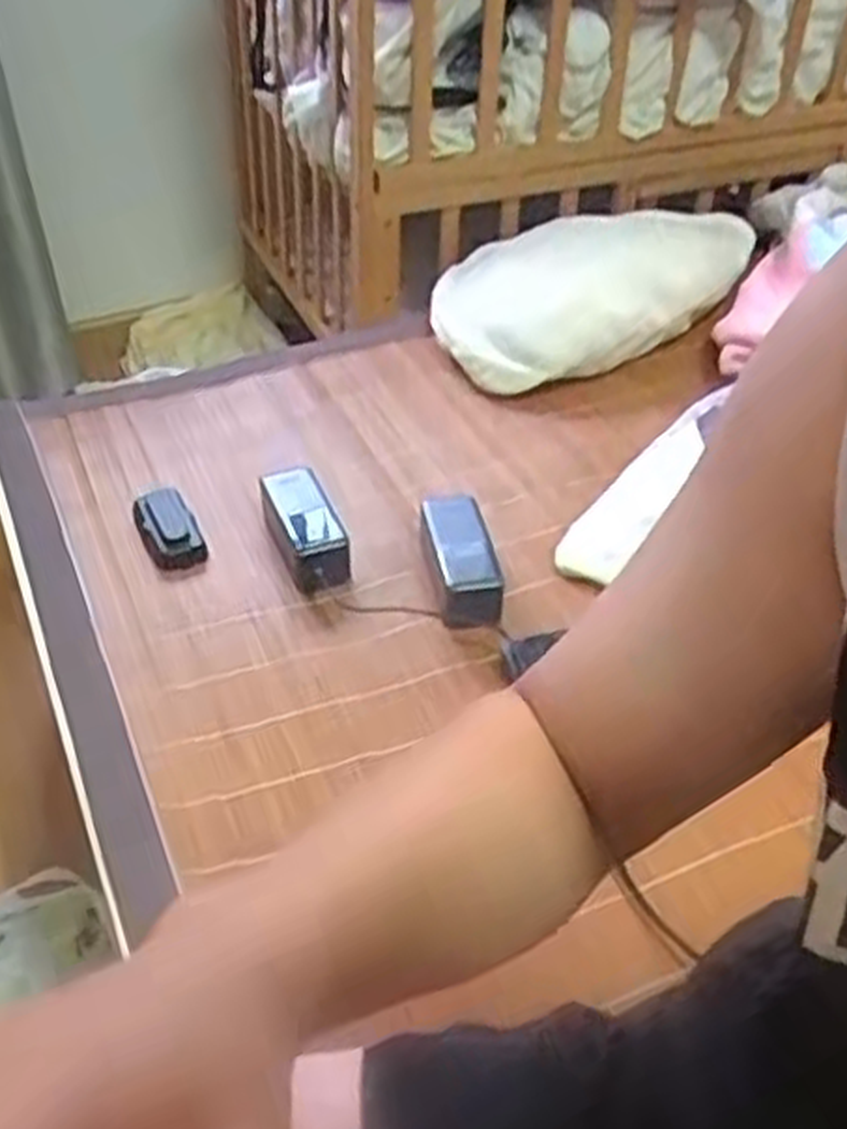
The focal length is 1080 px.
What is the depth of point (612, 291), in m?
1.240
